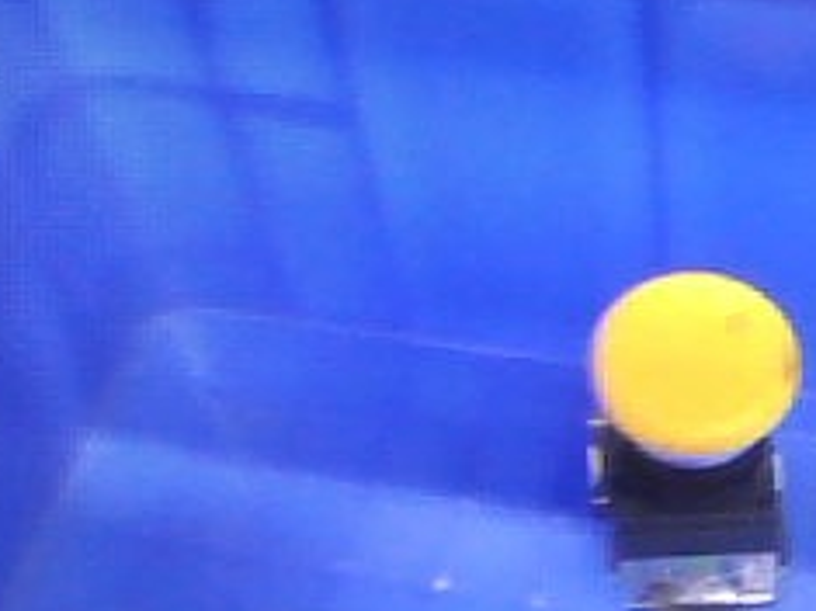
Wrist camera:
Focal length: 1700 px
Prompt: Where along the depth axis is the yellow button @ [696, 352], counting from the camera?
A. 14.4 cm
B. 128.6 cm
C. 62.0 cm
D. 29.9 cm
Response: D. 29.9 cm

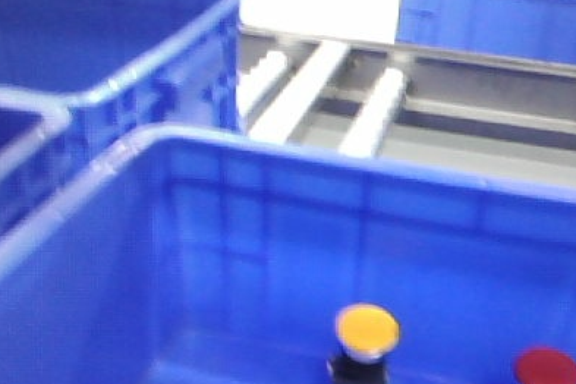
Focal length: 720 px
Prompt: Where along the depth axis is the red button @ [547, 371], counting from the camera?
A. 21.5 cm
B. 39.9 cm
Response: B. 39.9 cm

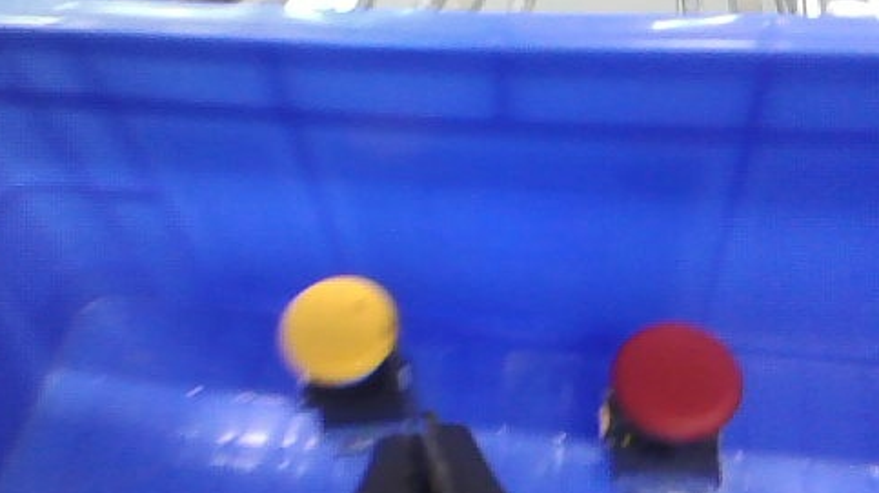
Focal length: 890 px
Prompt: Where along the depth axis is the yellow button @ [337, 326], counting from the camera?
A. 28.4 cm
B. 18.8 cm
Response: A. 28.4 cm

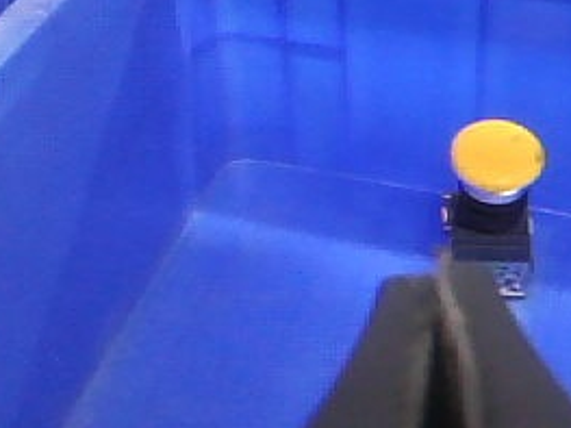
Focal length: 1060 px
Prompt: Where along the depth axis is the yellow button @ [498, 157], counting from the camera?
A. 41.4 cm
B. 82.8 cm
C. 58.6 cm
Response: A. 41.4 cm

